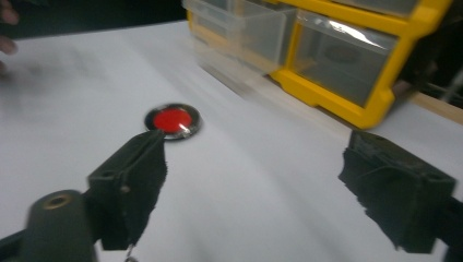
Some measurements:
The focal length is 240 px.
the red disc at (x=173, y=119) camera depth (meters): 0.263
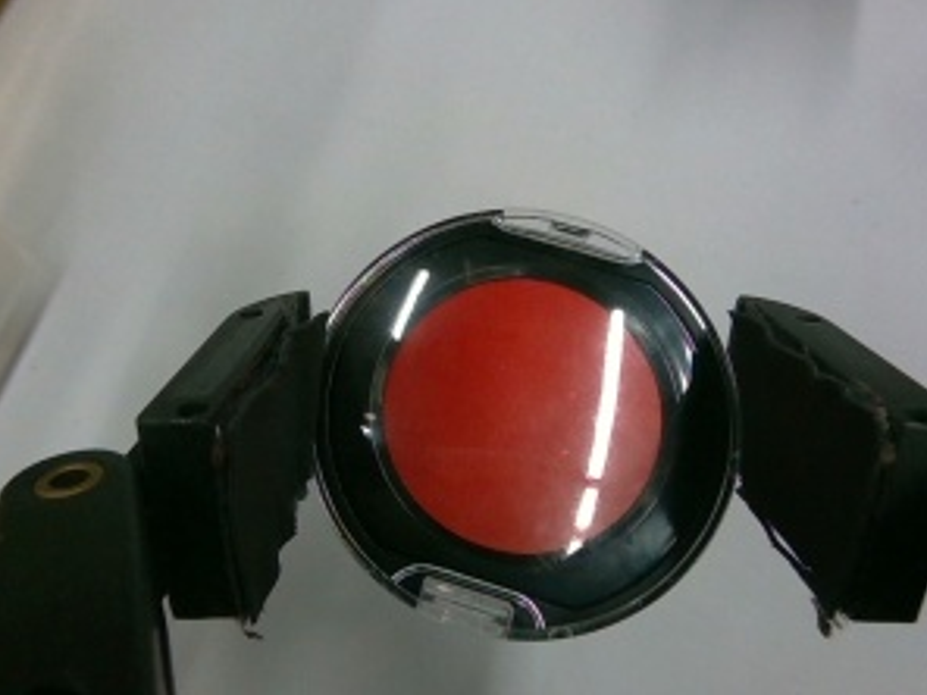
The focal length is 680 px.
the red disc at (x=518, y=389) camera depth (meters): 0.087
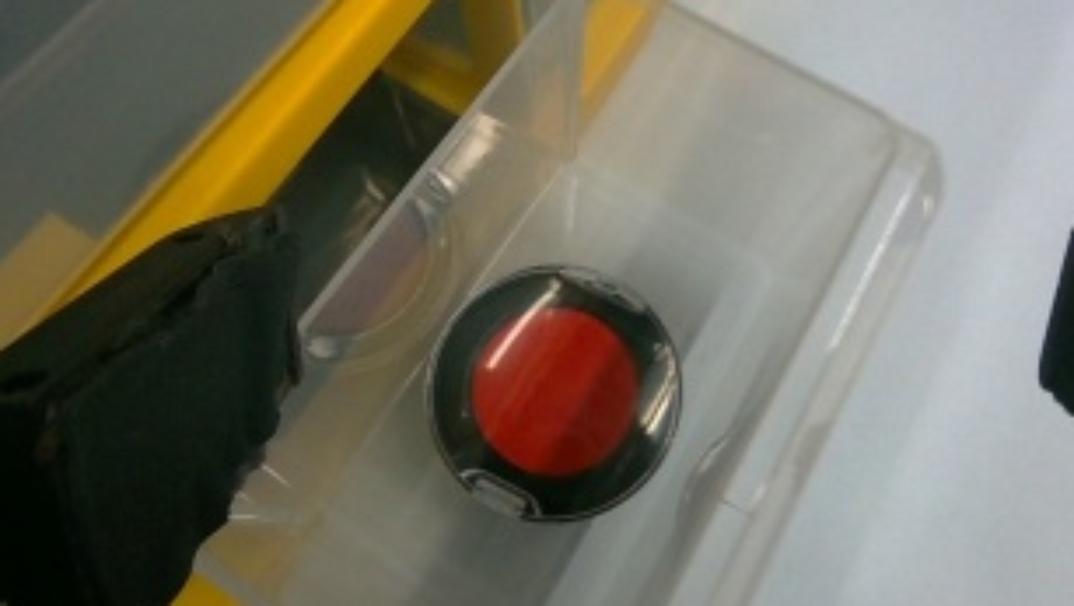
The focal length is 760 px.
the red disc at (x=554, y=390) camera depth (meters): 0.182
